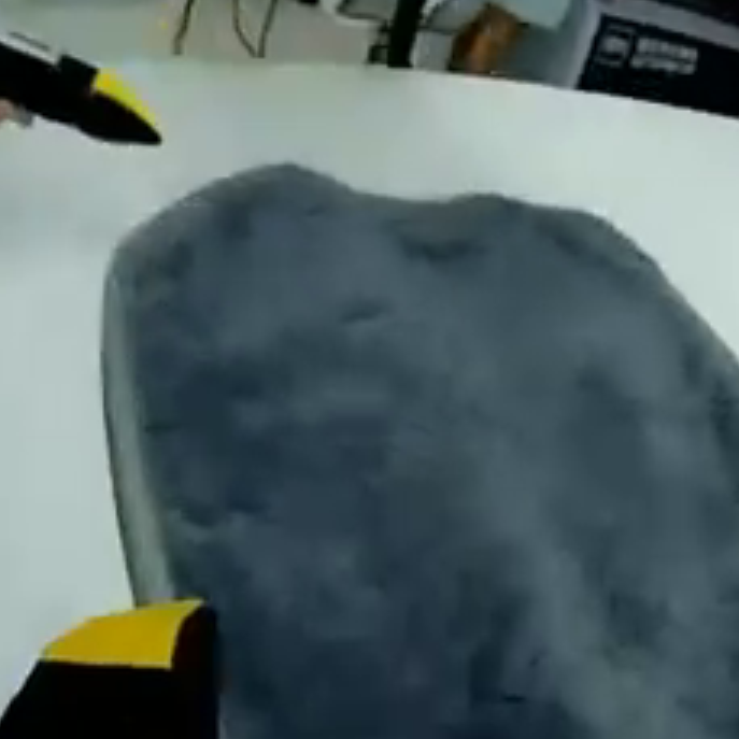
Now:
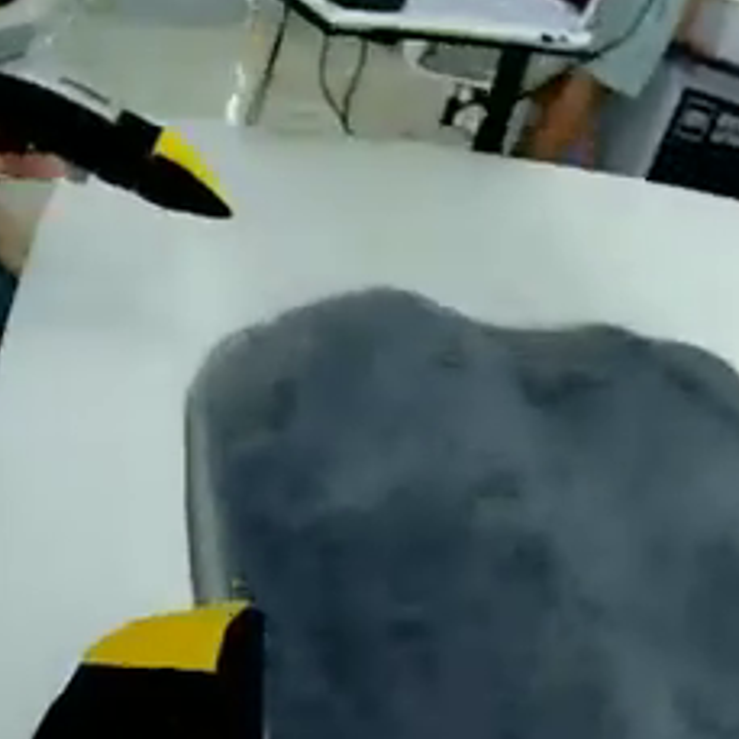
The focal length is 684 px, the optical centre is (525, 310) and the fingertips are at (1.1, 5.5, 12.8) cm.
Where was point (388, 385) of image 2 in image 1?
[279, 241]
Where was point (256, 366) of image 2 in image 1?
[161, 233]
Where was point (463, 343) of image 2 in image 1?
[351, 210]
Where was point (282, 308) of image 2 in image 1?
[190, 190]
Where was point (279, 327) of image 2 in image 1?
[183, 202]
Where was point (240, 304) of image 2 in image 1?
[156, 198]
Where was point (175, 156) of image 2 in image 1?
[111, 93]
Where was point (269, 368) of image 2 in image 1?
[172, 233]
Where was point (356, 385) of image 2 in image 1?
[248, 240]
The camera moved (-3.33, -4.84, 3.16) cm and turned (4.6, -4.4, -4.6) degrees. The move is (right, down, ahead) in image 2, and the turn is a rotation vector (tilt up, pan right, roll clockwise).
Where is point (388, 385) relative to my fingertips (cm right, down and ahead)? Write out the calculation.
Same point in image 1: (279, 241)
Lens distortion: small
With the camera's turn undone = (279, 241) rotated by (-4.6, 4.4, 4.6) degrees = (342, 280)
Disparity in y = 280 − 385 = -105 px
Pixels from centre = 280 − 310 = -30 px
Depth = (focal length × move down − pixels from centre × move ahead) ÷ disparity = (684 × (-4.84) − (-30) × 3.16) ÷ (-105) = (-3310.56 − (-94.8)) ÷ (-105) = -3215.76 ÷ (-105) = 30.6 cm
Right of the camera = (x − centre x) × depth ÷ focal length = (388 − 525) × 30.6 ÷ 684 = -6.1 cm
Down from the camera = (y − centre y) × depth ÷ focal length = (385 − 310) × 30.6 ÷ 684 = 3.4 cm
Offset = (right, down, depth) − fingertips = (-6.1, 3.4, 30.6) − (1.1, 5.5, 12.8) = (-7.2, -2.1, 17.8) cm
Between the fingers? no
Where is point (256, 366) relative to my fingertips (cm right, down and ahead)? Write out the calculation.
Same point in image 1: (161, 233)
Lens distortion: too large to triangulate
Estimated depth ≈ 29.2 cm
Right of the camera ≈ -12.2 cm
Down from the camera ≈ 2.5 cm
Offset = (right, down, depth) − fingertips = (-12.2, 2.5, 29.2) − (1.1, 5.5, 12.8) = (-13.3, -3.0, 16.4) cm
Between the fingers? no
